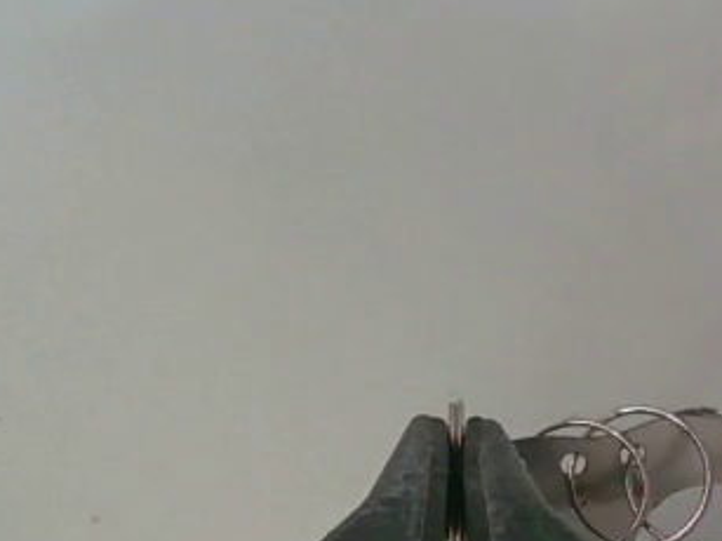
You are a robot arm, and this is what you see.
The actual distance between the point at (368, 144) and the point at (292, 224) is close to 3.7cm.
Looking through the camera, the point at (292, 224) is about 29.7cm away.
The camera depth at the point at (318, 62) is 32.9cm.
From the lens, the point at (132, 351) is about 27.4cm away.
From the lens, the point at (713, 276) is about 29.5cm away.
